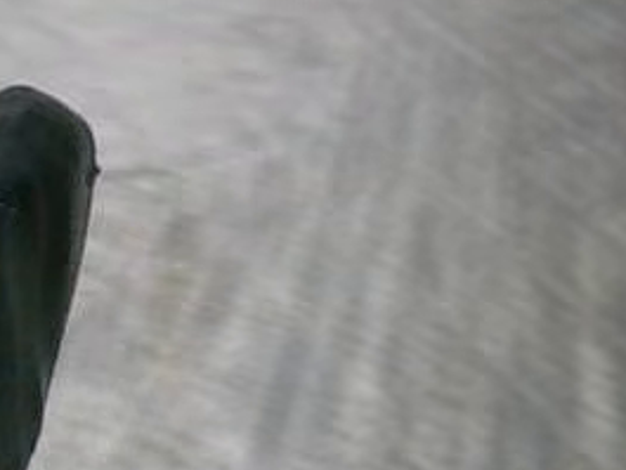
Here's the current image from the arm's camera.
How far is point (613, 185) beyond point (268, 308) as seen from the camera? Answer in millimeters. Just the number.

153

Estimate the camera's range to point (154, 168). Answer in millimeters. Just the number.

759

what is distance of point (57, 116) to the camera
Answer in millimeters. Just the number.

97

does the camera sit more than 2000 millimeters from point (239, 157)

nope

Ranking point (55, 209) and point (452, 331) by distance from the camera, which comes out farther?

point (452, 331)

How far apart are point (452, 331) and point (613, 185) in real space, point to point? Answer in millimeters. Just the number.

243

